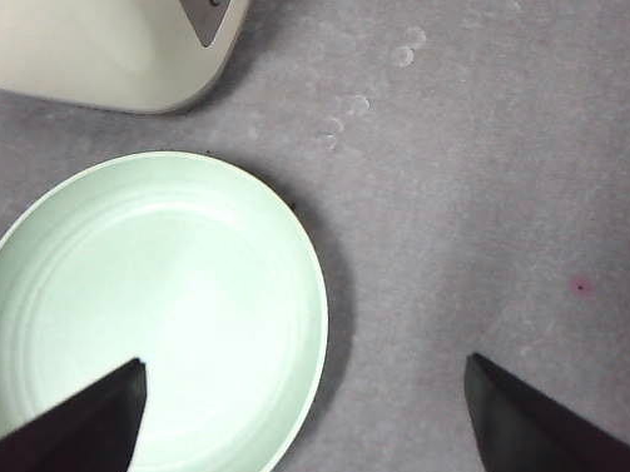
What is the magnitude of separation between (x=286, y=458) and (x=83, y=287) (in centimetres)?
15.1

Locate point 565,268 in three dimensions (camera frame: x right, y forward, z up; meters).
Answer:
(0.131, 0.298, -0.017)

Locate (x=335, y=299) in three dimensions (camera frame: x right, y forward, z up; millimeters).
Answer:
(11, 309, -35)

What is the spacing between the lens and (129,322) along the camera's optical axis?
1.037 ft

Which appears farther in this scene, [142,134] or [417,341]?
[142,134]

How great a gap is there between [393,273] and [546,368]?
8.9 cm

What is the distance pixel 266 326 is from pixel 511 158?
16.7 cm

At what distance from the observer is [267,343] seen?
302 mm

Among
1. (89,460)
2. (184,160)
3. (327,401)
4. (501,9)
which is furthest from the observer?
(501,9)

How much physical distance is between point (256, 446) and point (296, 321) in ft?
0.213

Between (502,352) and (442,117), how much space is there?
0.140 m

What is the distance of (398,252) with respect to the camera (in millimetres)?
313

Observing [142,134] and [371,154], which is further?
[142,134]

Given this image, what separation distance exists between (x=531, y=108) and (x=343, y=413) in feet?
0.666

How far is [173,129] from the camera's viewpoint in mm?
359

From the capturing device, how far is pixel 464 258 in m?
0.307

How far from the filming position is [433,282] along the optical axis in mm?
305

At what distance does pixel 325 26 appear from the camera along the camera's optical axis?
0.369 meters

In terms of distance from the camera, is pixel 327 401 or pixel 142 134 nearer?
pixel 327 401

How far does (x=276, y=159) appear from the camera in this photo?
343mm

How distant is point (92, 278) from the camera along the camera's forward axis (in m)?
0.327

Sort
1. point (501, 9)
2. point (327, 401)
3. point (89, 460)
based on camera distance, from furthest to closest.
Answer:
point (501, 9)
point (327, 401)
point (89, 460)

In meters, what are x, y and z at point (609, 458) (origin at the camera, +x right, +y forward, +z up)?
(0.041, 0.080, -0.031)
